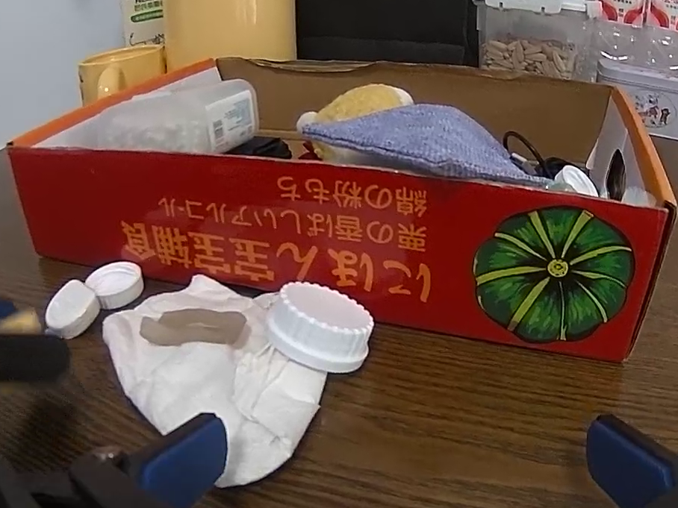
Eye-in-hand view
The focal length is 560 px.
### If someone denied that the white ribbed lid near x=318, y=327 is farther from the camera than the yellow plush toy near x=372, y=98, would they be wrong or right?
right

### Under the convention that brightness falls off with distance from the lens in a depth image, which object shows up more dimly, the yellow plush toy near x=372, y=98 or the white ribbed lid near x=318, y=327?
the yellow plush toy

